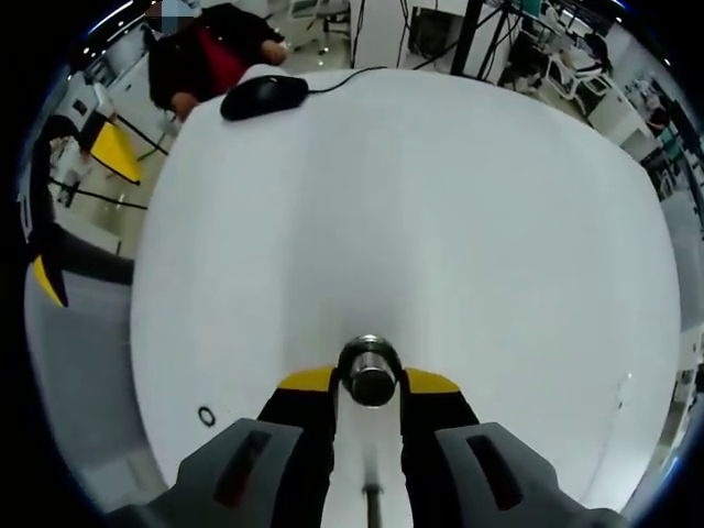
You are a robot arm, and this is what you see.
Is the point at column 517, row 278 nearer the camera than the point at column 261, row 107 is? yes
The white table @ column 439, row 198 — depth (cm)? 17.4cm
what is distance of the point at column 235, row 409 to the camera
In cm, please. 13.7cm
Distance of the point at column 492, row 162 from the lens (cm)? 18.4cm
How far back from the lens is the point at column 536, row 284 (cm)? 15.5cm
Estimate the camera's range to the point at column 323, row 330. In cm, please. 15.1cm
